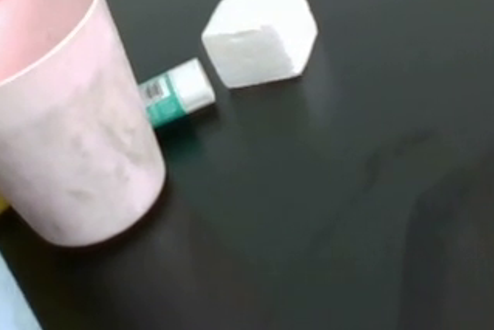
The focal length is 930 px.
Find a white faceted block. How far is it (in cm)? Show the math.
Location: (259, 37)
Edges: (206, 49), (314, 22)
Apparent size = √((314 - 206)² + (49 - 22)²) = 111 px
Physical size ≈ 5.0 cm
Distance = focal length × physical size / apparent size = 930 × 5.0 / 111 = 41.9 cm
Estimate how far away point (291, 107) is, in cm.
39.5
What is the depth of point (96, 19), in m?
0.337
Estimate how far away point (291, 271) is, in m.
0.323
